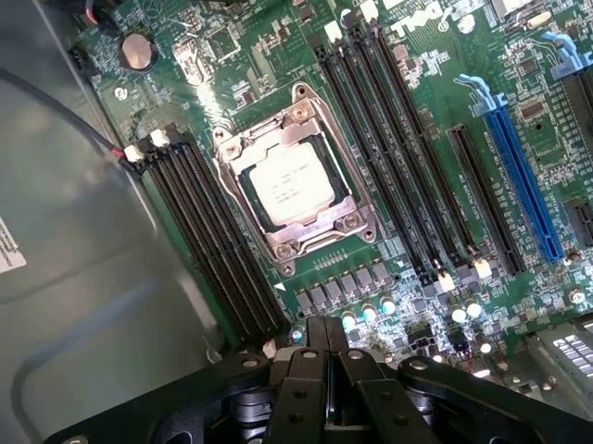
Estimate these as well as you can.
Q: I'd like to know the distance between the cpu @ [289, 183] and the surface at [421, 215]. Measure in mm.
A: About 79 mm
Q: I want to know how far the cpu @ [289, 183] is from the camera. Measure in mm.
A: About 216 mm
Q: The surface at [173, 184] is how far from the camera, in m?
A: About 0.23 m
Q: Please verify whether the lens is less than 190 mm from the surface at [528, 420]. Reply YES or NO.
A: YES
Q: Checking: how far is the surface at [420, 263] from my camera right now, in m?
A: About 0.21 m
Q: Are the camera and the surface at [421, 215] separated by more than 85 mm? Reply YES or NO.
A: YES
